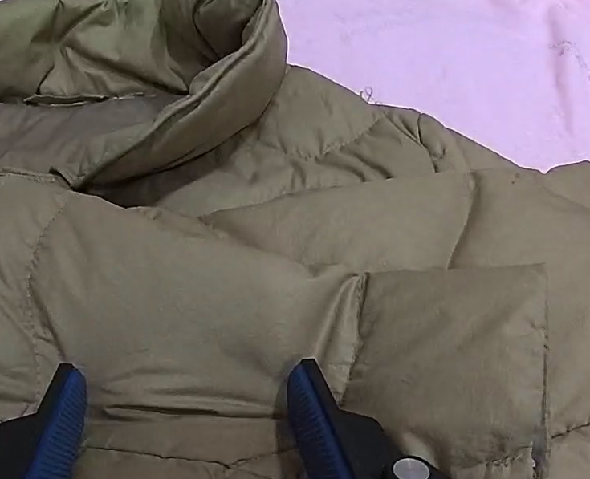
Q1. How far from the camera would you say the spot at pixel (213, 469) is? Answer in cm. Answer in JSON.
A1. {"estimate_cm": 9.9}

Q2. Checking: how far is the spot at pixel (203, 170) from the folded-over sleeve panel @ (450, 349)? Answer in cm. Answer in JSON.
A2. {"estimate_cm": 11.9}

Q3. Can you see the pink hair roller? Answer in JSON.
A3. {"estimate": false}

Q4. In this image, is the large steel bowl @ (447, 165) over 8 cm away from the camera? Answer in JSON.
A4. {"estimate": null}

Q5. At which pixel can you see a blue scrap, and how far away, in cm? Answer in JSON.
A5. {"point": null, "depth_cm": null}

Q6. Judging from the image, how far is the spot at pixel (295, 72) from the pink sheet @ (546, 54)? Answer in cm. Answer in JSON.
A6. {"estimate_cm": 22.9}

